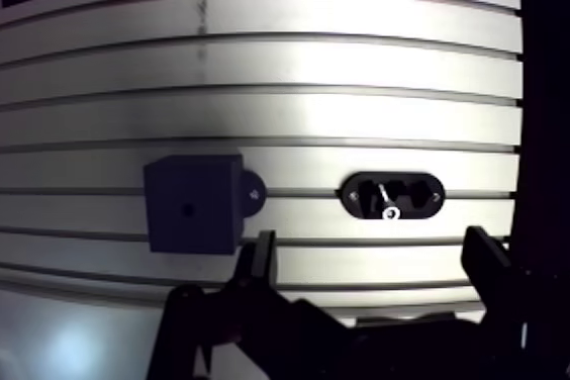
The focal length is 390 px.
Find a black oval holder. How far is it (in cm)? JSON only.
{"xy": [394, 195], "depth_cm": 34.2}
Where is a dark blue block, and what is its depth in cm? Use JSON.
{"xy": [192, 202], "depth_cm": 30.3}
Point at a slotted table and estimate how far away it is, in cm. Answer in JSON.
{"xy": [402, 110], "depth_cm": 35.7}
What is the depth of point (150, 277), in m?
0.395
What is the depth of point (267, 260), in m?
0.141
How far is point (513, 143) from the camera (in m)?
0.364
